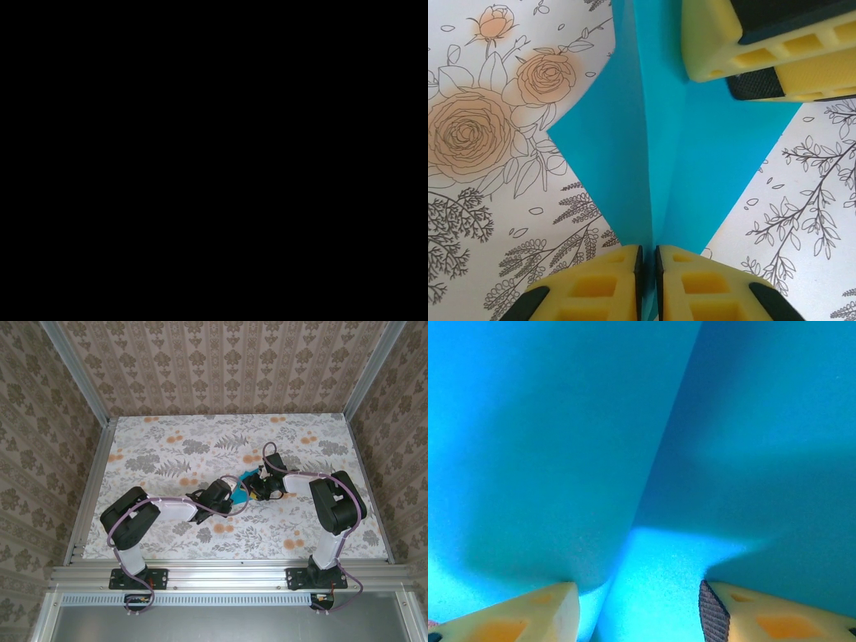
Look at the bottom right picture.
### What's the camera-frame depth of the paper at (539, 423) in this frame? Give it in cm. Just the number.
6.9

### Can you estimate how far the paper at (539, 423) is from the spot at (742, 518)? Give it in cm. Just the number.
5.0

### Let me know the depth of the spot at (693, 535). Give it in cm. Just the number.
8.0

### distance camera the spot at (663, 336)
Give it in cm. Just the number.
5.7

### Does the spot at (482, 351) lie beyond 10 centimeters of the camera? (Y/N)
N

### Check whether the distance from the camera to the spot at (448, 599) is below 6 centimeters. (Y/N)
N

